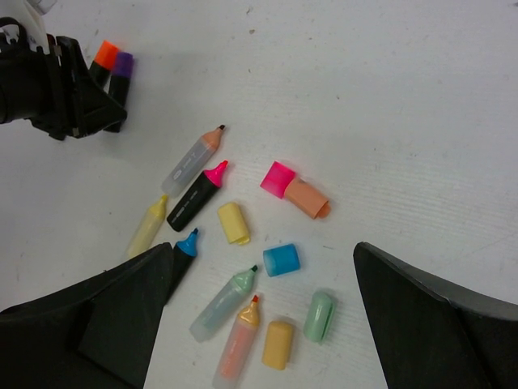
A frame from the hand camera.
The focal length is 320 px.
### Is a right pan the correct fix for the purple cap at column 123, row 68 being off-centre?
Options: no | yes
no

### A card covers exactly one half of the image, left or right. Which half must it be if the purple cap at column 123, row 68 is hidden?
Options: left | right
left

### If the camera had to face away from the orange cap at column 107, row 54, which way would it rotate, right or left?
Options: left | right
right

